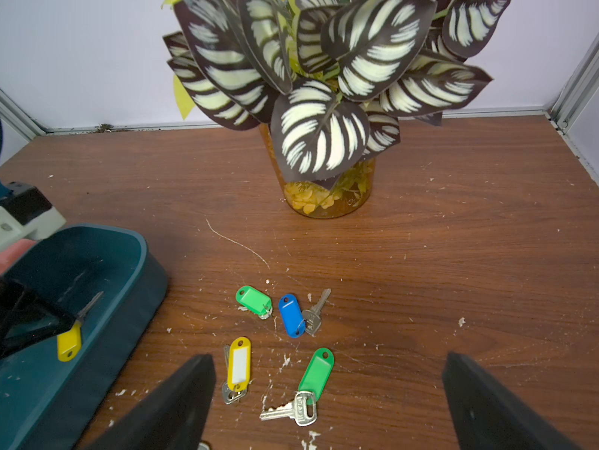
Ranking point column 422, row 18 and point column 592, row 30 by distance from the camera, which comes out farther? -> point column 592, row 30
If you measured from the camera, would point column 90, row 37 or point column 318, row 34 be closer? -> point column 318, row 34
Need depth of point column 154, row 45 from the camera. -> about 49.4 cm
